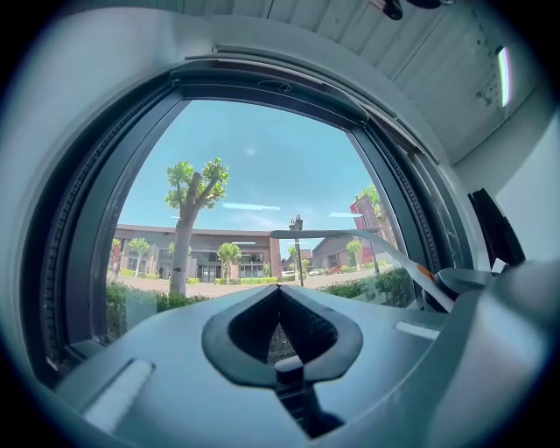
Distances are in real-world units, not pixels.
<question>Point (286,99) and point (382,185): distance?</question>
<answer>452 millimeters</answer>
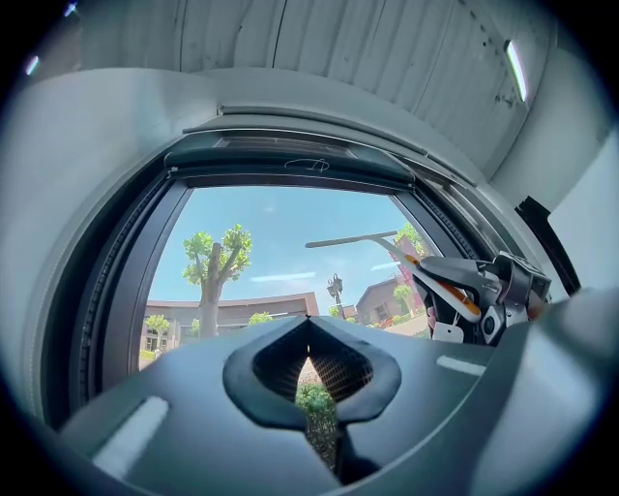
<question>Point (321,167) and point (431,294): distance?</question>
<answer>356 millimeters</answer>
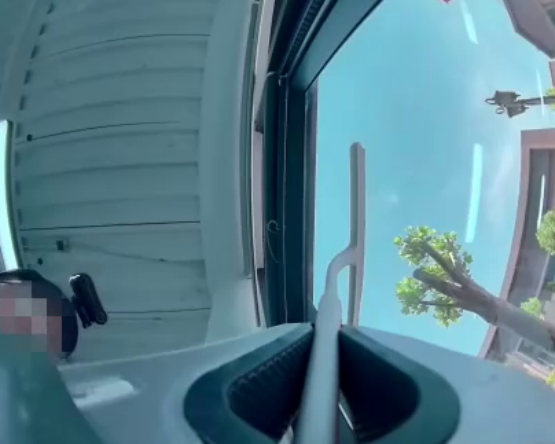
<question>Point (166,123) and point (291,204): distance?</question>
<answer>1326 millimeters</answer>
